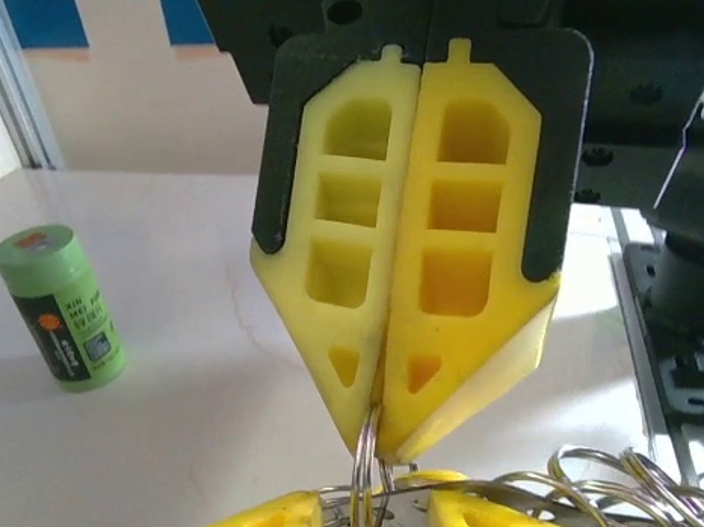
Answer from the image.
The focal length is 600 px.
<question>check: width of the green cylinder at column 43, row 265 < 100 mm? Reply YES or NO.</question>
<answer>YES</answer>
<question>In the actual world, the green cylinder at column 43, row 265 is how far from the metal strip at column 20, row 104? No need to be exact. Use a full sentence.</question>
<answer>As the crow flies, the green cylinder at column 43, row 265 to the metal strip at column 20, row 104 is 543 mm.</answer>
